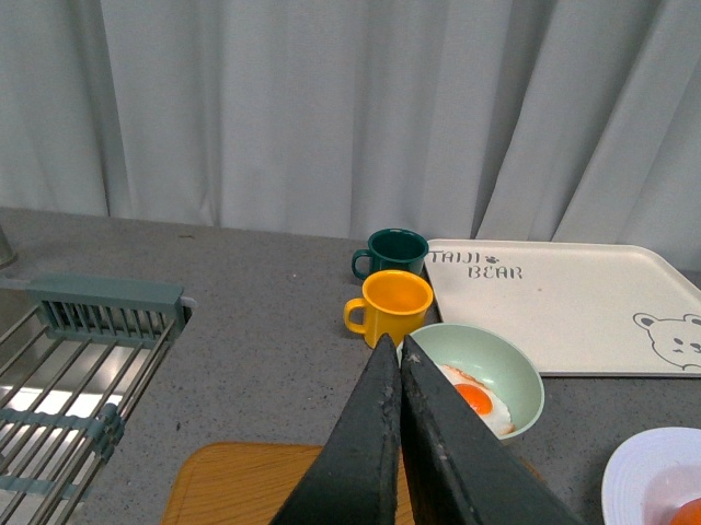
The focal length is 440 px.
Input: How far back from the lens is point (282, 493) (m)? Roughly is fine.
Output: about 0.34 m
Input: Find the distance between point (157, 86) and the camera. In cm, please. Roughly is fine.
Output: about 58 cm
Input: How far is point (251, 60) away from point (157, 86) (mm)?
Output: about 135 mm
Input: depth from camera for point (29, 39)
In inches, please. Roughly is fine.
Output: about 22 in
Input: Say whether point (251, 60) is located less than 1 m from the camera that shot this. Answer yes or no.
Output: yes
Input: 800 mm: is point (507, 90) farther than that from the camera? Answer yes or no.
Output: no
